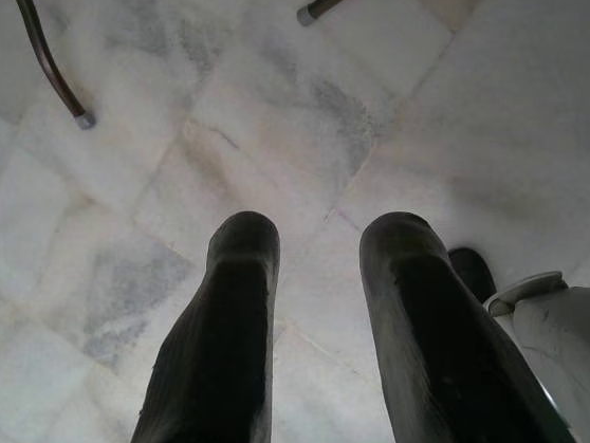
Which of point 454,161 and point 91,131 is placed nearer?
point 454,161

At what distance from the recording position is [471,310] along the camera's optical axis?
7.0cm

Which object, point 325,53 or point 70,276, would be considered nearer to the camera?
point 325,53

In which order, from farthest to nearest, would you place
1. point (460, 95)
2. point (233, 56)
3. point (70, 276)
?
point (70, 276)
point (233, 56)
point (460, 95)

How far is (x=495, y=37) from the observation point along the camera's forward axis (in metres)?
0.583

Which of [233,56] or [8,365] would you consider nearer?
[233,56]

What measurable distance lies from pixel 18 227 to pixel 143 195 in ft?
0.811

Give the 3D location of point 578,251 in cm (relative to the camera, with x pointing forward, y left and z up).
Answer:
(57.9, -37.5, -3.9)

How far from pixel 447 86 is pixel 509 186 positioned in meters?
0.159

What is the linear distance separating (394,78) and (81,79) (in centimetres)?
49.7

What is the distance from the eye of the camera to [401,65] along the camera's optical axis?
1.985 feet

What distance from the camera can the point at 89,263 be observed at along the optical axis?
71.5cm

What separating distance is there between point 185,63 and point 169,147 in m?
0.131

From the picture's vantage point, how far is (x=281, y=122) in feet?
2.095

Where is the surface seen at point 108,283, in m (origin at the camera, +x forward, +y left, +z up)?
(0.710, 0.307, -0.103)

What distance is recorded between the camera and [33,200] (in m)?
0.729

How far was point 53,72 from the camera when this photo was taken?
2.036 ft

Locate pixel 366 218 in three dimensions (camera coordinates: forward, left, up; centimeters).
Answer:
(62.2, -10.1, 0.4)

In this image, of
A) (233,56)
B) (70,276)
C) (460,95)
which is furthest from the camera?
(70,276)

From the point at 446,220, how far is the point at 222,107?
366mm

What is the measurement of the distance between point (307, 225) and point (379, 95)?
8.31 inches

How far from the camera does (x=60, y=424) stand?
29.68 inches

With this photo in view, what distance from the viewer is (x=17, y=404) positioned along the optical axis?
30.31 inches
